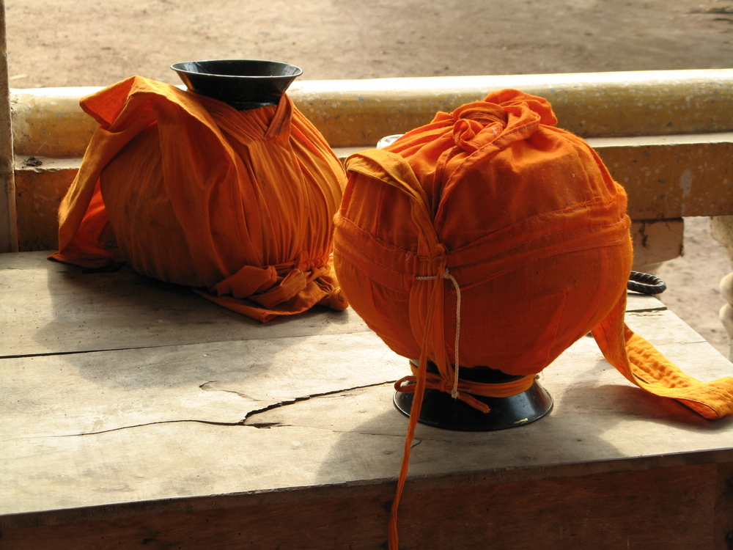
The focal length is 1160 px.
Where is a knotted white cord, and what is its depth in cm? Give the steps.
Pixel: (457, 326)
Edges: (446, 268), (457, 397)
Size in the image = √((457 - 446)² + (397 - 268)²) = 129 px
Real size ≈ 11.0 cm
Depth = focal length · real size / size in the image = 1160 · 11.0 / 129 = 98.9 cm
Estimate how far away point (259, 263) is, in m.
1.38
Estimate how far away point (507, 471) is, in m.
1.03
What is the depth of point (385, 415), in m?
1.12
